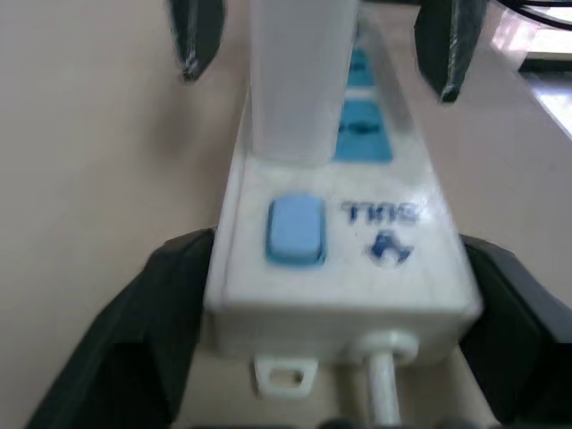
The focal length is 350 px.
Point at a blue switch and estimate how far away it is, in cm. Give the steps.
Position in the image: (295, 231)
Edges: (266, 229), (324, 229)
Apparent size = 324 - 266 = 58 px
Physical size: about 1.3 cm
Depth = focal length * physical size / apparent size = 350 * 1.3 / 58 = 7.8 cm
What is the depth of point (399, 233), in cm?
8.4
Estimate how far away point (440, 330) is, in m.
0.077
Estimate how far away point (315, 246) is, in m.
0.078
